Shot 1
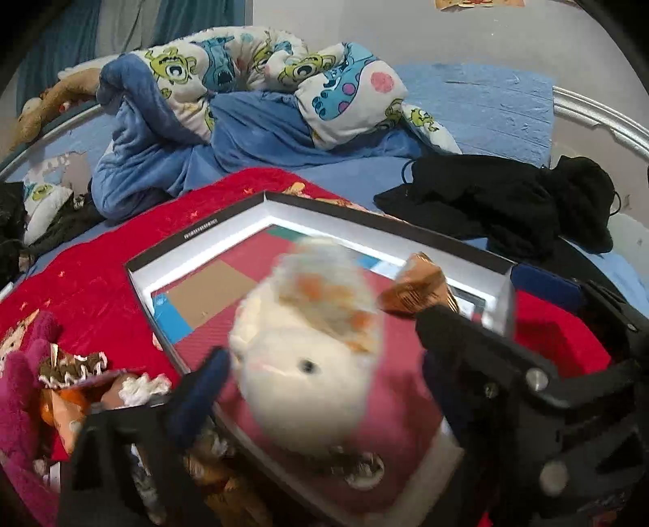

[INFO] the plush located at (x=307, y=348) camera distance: 3.6 in
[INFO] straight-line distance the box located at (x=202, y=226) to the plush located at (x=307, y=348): 9.6 in
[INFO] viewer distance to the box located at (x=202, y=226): 10.6 in
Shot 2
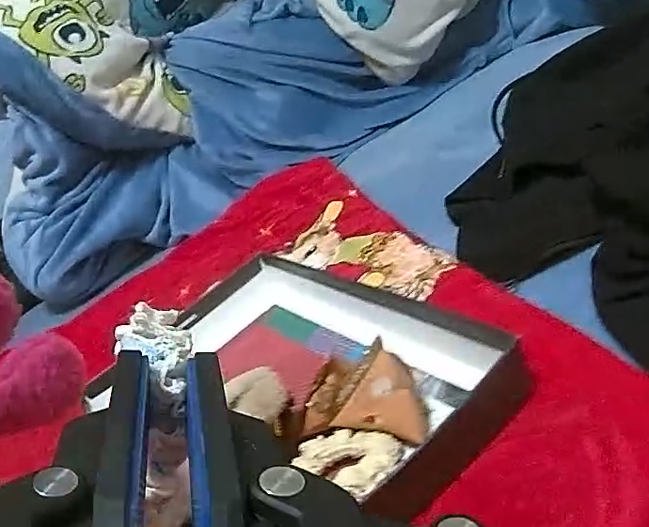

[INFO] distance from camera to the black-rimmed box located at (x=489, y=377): 10.4 in
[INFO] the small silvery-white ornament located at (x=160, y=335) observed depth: 5.1 in
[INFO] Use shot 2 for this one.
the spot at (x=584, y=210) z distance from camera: 15.4 in
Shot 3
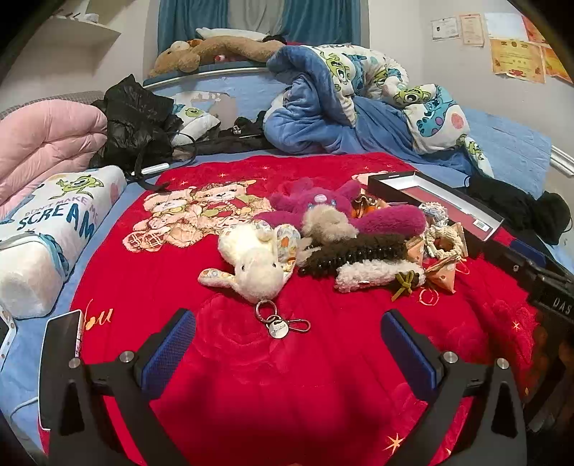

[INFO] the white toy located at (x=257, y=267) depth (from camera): 8.4 in
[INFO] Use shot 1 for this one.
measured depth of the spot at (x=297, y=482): 3.4 in
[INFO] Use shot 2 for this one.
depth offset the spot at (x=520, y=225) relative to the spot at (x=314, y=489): 13.9 in
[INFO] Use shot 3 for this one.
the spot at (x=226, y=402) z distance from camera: 5.4 in
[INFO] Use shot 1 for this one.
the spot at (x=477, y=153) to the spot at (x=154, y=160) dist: 39.2 in
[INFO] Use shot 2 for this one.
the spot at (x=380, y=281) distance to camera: 18.2 in
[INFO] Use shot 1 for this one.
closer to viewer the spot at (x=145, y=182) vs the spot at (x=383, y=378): the spot at (x=383, y=378)
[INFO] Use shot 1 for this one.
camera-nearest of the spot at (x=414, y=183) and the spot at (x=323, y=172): the spot at (x=414, y=183)
